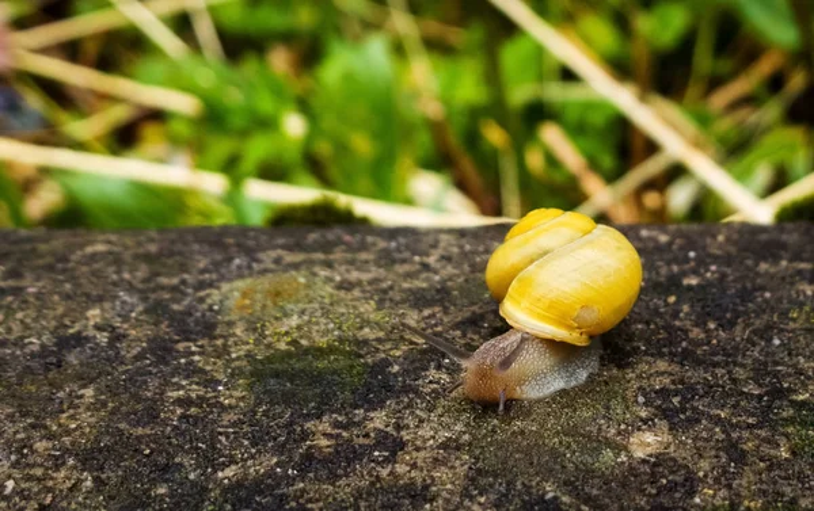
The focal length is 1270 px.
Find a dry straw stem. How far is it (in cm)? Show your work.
Location: (107, 83)
Endpoints: (12, 57), (202, 110)
Size in the image = sqrt((202 - 12)^2 + (110 - 57)^2) = 197 px
True size: about 4.5 cm
Distance from the camera = focal length * true size / size in the image = 1270 * 4.5 / 197 = 29.0 cm
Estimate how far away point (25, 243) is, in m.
0.20
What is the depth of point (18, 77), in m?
0.29
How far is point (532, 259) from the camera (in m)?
0.17
